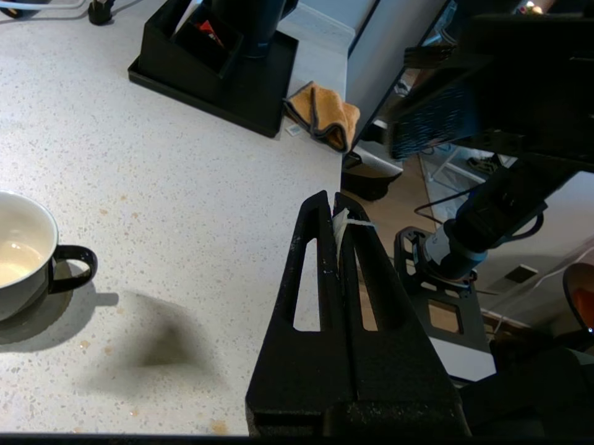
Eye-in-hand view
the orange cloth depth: 69 cm
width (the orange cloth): 14 cm
